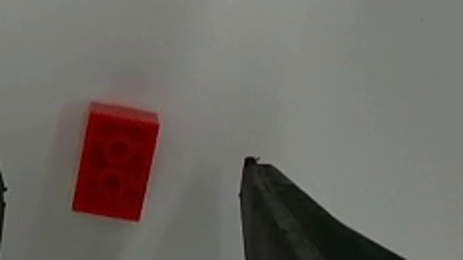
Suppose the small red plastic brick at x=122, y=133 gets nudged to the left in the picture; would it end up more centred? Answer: No.
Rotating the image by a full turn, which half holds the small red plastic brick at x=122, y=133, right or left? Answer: Left.
